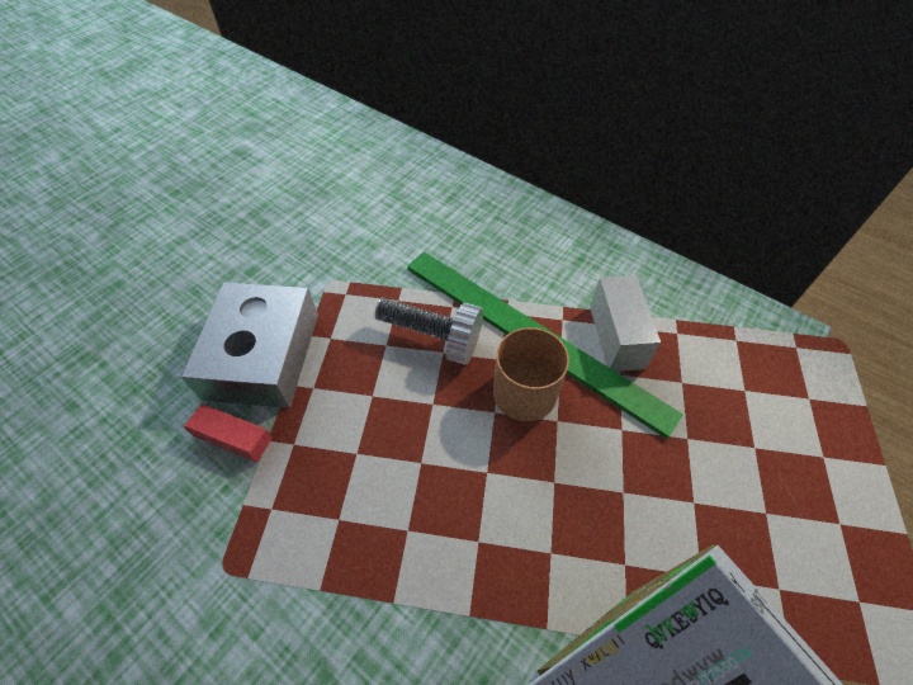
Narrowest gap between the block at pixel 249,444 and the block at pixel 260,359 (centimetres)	1 cm
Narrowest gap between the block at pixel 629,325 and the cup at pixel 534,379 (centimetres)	5 cm
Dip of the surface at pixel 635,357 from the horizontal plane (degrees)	90°
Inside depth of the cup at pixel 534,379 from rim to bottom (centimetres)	4 cm
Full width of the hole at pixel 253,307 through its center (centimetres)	2 cm
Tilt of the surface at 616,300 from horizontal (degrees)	0°
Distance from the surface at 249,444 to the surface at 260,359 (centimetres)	6 cm
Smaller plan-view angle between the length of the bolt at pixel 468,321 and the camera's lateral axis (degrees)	20°
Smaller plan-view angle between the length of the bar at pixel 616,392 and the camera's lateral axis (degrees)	40°
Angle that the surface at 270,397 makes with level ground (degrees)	90°
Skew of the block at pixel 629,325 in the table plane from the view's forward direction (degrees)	4°
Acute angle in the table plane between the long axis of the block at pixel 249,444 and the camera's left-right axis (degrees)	22°
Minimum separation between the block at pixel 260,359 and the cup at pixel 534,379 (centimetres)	16 cm
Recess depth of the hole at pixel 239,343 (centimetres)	2 cm
